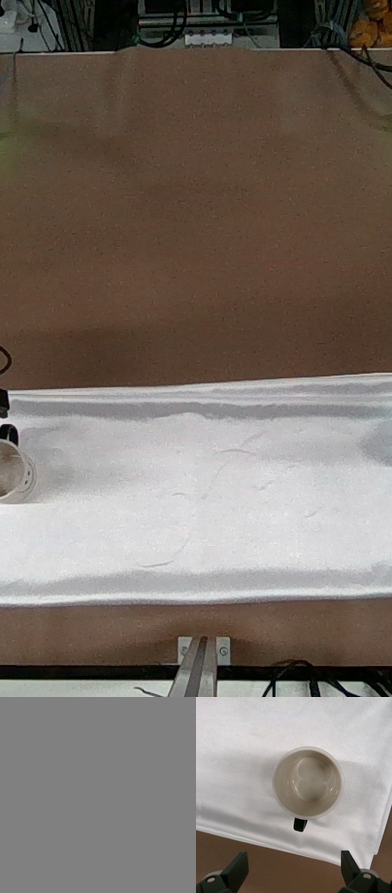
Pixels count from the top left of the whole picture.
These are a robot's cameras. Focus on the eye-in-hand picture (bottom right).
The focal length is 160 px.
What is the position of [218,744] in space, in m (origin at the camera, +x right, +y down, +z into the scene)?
(-0.146, -0.097, 0.317)

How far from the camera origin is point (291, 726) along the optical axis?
0.923 feet

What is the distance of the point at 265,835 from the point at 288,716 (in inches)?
8.87

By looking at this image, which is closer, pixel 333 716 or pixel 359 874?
pixel 359 874

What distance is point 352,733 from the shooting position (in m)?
0.26

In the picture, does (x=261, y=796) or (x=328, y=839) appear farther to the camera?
(x=261, y=796)

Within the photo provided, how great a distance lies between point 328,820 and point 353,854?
7.7 cm

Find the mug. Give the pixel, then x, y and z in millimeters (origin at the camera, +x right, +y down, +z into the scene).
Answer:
(308,782), at (27, -22, 288)

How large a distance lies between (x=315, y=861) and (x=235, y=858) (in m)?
0.21

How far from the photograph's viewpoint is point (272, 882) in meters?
0.34

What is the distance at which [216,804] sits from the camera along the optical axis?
1.082 ft

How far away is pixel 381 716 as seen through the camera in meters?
0.24

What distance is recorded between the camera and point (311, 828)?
295 mm

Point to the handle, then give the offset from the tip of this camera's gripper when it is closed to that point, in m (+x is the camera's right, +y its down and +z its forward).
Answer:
(300, 824), offset (0.010, -0.014, 0.083)

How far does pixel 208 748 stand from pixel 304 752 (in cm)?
19.6

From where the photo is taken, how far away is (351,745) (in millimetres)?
262

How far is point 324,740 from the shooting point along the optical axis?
0.891 feet

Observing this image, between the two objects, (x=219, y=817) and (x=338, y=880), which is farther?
(x=219, y=817)

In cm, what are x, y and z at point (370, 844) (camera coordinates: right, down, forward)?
(13.6, 8.8, 27.2)
